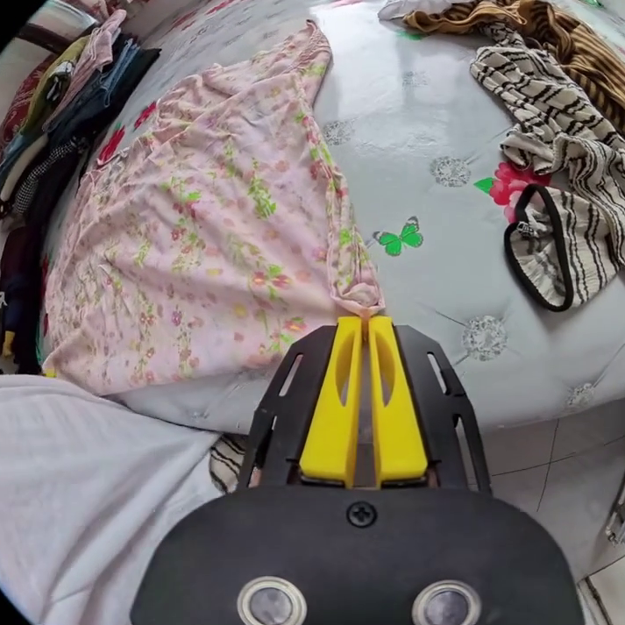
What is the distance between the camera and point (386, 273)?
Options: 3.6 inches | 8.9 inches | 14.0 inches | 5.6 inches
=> 8.9 inches
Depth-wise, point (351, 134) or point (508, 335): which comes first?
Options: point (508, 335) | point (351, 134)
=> point (508, 335)
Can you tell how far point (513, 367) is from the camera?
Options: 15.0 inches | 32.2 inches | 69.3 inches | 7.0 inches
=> 7.0 inches
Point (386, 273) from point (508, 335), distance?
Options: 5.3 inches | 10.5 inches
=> 5.3 inches
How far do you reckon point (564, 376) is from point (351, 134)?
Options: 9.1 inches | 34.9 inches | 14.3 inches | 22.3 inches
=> 14.3 inches
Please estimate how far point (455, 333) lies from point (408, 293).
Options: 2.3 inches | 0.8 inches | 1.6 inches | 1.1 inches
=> 2.3 inches
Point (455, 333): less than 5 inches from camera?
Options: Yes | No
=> No
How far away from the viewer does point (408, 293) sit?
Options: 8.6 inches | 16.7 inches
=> 8.6 inches
